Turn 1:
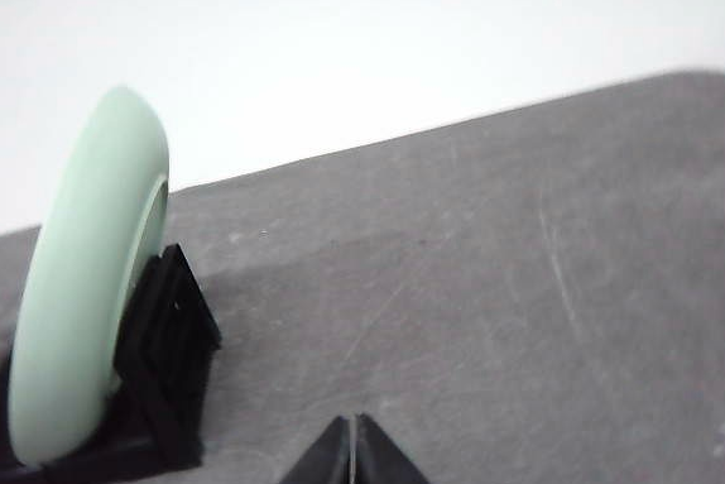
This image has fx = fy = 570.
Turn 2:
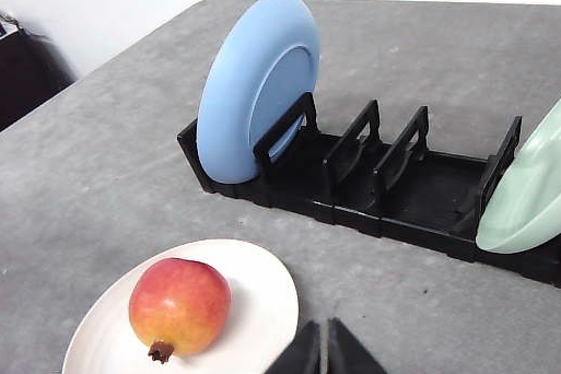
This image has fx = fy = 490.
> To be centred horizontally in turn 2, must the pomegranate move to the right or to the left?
Right
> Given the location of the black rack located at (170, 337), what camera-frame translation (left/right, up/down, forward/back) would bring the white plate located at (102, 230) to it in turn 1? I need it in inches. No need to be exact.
Right 0 inches, then down 2 inches, then forward 3 inches
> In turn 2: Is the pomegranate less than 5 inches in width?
Yes
